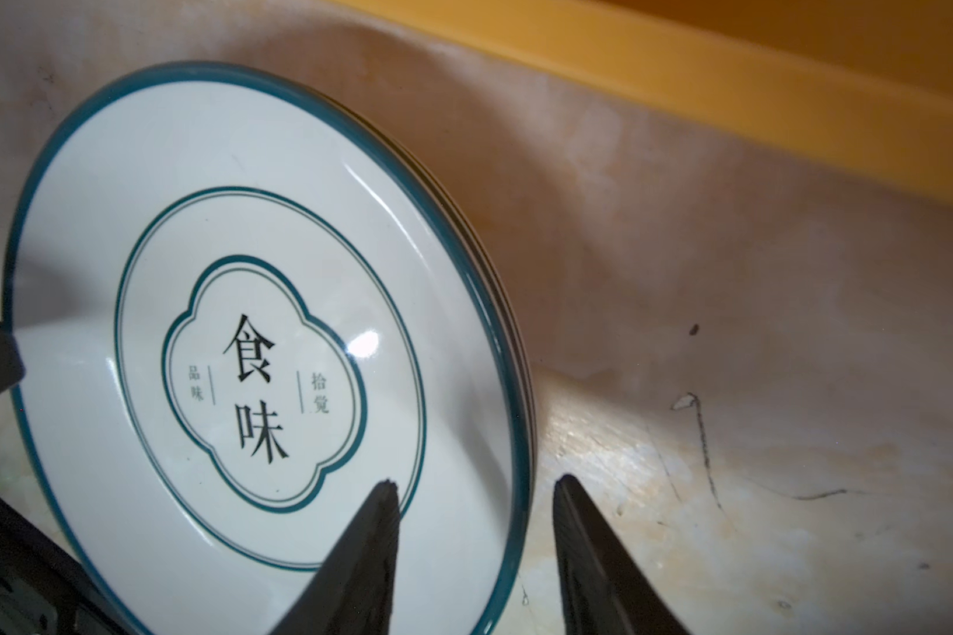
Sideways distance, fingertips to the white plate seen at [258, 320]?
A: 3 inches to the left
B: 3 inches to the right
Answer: A
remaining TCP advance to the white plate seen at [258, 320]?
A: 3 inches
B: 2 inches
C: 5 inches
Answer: B
